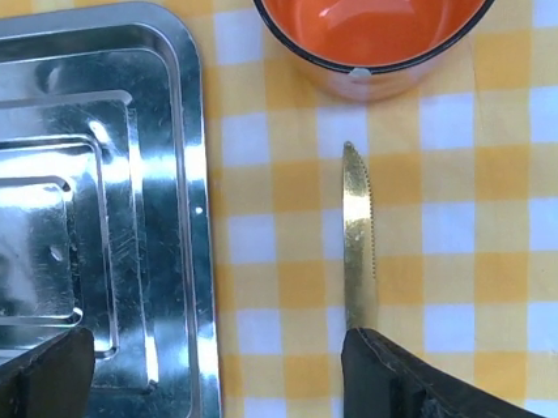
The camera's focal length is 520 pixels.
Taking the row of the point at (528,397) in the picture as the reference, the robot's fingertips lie above it.
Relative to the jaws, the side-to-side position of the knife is 0.07 m right.
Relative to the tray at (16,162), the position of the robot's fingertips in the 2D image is lower.
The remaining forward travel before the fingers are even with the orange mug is 0.17 m.
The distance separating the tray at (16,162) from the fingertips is 0.21 m.
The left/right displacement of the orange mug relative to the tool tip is 0.07 m right.
